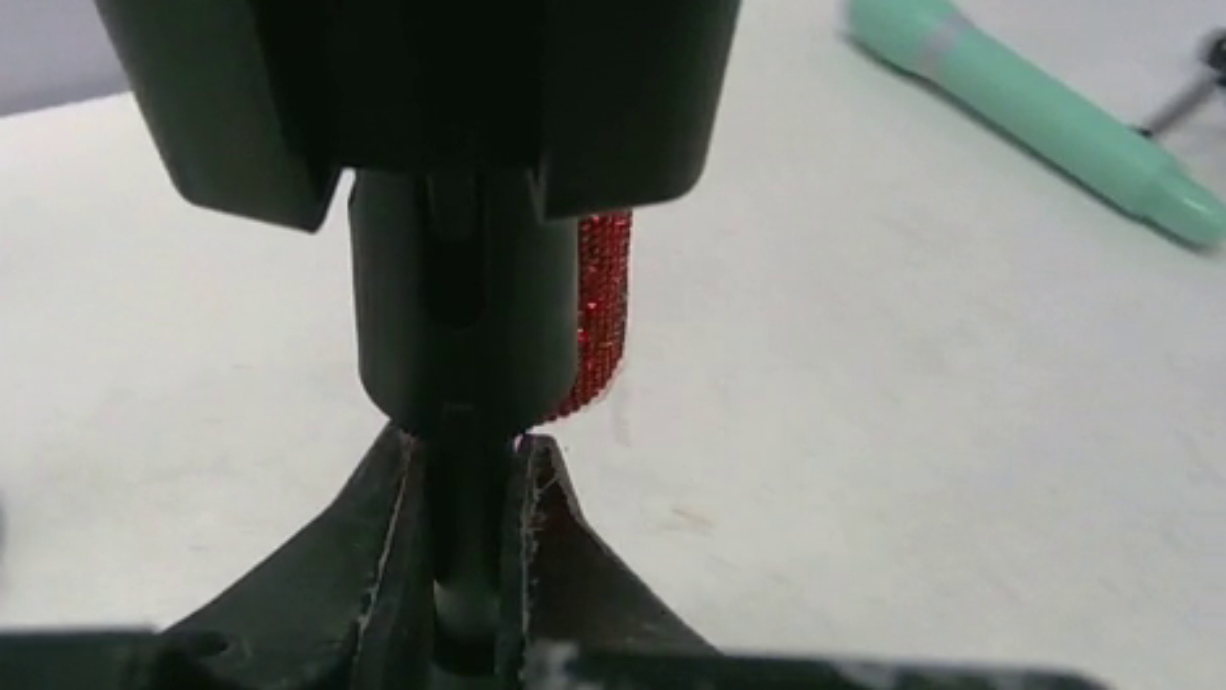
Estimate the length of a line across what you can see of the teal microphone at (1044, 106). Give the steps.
True span ≈ 3.5 cm
Edge pixels: (1023, 142), (1060, 82)
Apparent span = √((1060 − 1023)² + (142 − 82)²) = 70 px
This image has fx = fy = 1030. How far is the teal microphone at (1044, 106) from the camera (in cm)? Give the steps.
Distance from the camera = focal length × true span ÷ apparent span = 1030 × 3.5 ÷ 70 = 51.5 cm
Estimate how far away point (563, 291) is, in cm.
10.4
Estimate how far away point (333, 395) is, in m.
0.409
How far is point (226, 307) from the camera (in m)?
0.441
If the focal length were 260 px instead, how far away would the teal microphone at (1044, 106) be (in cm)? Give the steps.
Distance from the camera = focal length × true span ÷ apparent span = 260 × 3.5 ÷ 70 = 13.0 cm
